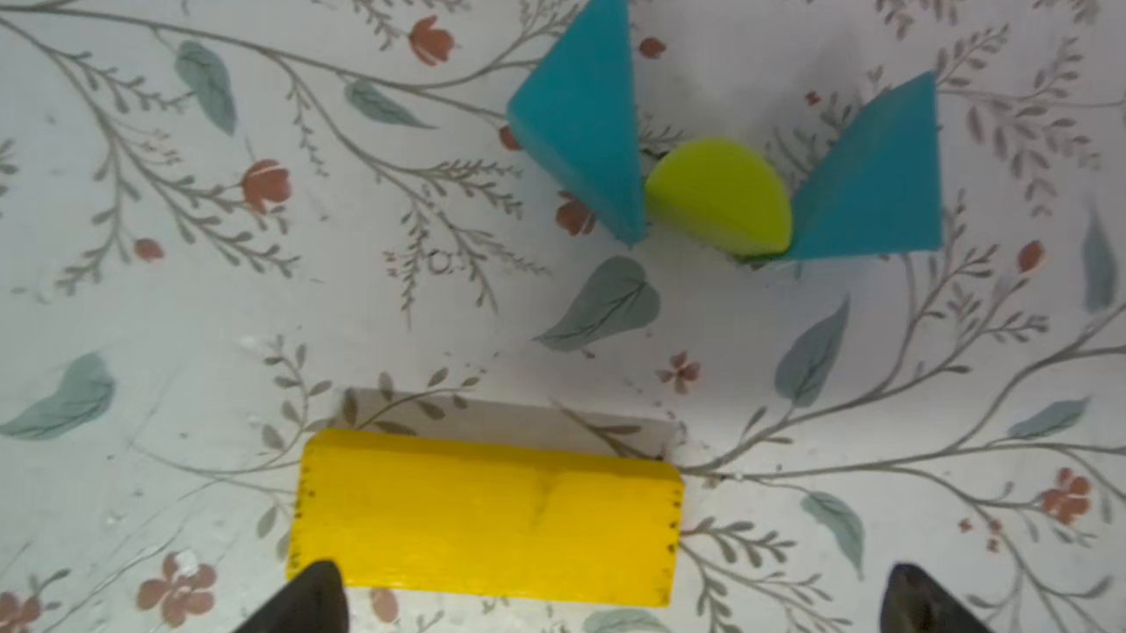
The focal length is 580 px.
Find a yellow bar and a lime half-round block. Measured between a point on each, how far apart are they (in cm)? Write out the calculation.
Yellow bar: pixel (422, 512), depth: about 13.6 cm
Lime half-round block: pixel (718, 193), depth: about 13.1 cm
Gap in the image plane: about 9.7 cm
Depth gap = 13.6 - 13.1 = 0.5 cm
Straight-line distance = sqrt(gap in the image plane^2 + depth gap^2) = sqrt(9.7^2 + 0.5^2) = 9.7 cm
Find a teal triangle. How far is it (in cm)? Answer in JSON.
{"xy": [869, 200], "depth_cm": 13.8}
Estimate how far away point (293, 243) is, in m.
0.147
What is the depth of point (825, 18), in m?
0.169
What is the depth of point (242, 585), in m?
0.144
